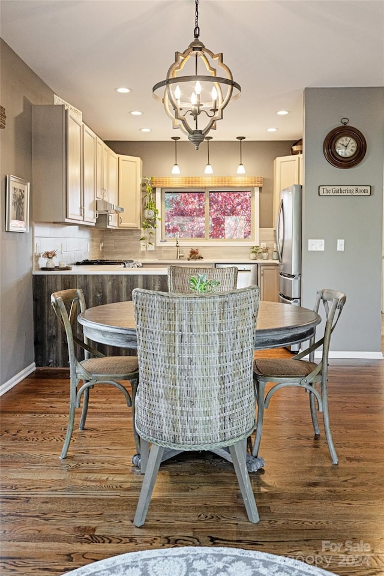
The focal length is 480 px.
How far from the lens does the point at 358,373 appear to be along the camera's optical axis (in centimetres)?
423

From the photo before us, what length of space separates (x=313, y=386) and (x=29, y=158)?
305 cm

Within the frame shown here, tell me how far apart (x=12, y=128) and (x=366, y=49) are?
111 inches

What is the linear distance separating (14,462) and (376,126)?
168 inches

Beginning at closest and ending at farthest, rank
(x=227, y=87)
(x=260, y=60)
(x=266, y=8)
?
(x=266, y=8), (x=260, y=60), (x=227, y=87)

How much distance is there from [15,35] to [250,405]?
3.10m

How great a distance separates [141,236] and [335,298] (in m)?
4.84

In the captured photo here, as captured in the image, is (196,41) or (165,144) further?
(165,144)

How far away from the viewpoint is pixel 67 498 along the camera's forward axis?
2.12 metres

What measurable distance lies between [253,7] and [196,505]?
2.90 meters

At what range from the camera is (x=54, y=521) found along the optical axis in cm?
195

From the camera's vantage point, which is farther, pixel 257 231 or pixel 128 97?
pixel 257 231

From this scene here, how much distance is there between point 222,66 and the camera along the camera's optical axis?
2545 mm

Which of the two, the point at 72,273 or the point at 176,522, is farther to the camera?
the point at 72,273

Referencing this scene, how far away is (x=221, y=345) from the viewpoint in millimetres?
1762

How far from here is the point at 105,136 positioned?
6.71m

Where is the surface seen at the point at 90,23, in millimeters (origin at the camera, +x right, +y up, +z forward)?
(-690, 1794, 3252)

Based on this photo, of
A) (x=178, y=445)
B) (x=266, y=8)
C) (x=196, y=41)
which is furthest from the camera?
(x=266, y=8)

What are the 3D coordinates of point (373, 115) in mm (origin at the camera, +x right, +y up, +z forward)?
(1759, 1672, 4645)

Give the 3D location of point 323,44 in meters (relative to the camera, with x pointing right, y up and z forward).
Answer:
(0.98, 1.83, 3.60)

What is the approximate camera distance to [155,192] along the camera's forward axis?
7098 mm

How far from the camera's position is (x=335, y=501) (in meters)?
2.11

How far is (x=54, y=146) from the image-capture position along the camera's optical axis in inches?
164
